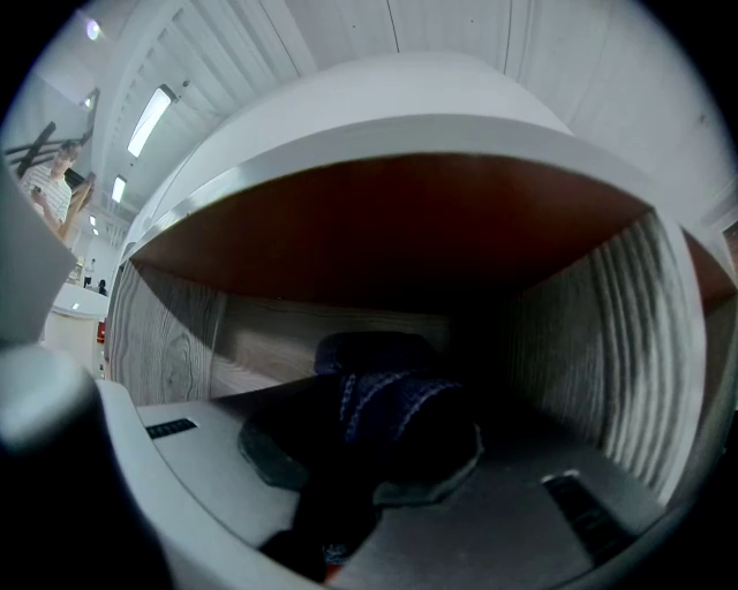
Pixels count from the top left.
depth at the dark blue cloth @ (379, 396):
73 mm.
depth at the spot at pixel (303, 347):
162 mm.
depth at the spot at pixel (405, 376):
77 mm.
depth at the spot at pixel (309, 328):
166 mm.
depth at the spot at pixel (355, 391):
82 mm.
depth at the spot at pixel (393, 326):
145 mm.
